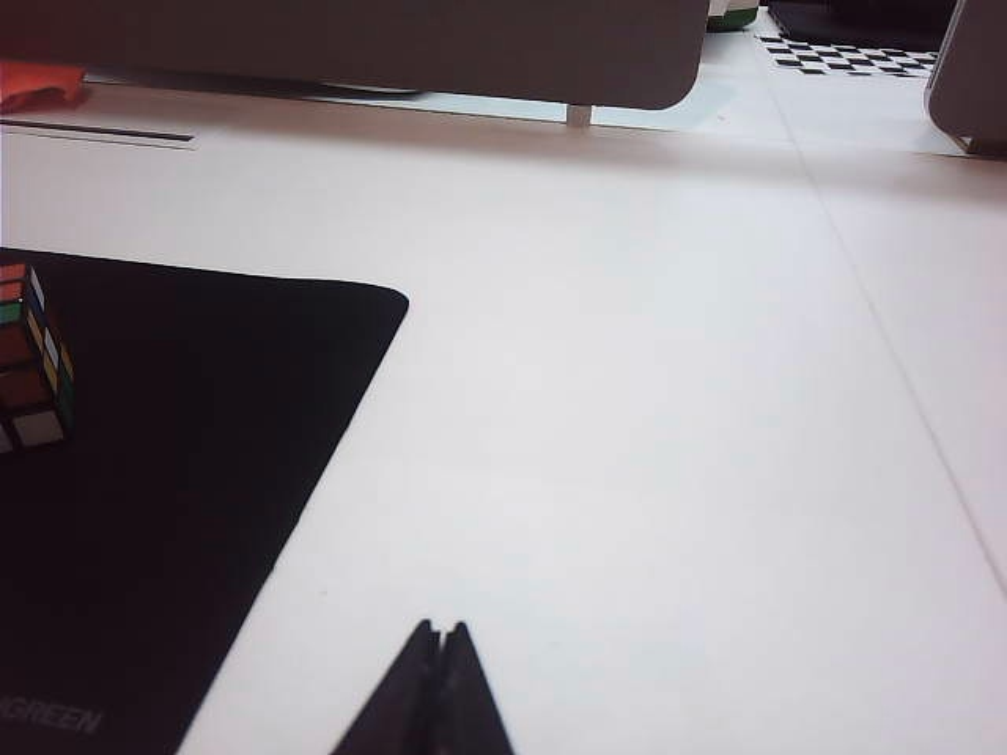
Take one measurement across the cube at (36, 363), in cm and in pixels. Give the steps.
True span ≈ 7.6 cm
Opposite edges: (36, 274), (36, 445)
Span in pixels = 445 - 274 = 171 px
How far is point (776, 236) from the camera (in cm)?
50.2
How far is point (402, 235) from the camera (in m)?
0.48
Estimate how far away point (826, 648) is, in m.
0.24
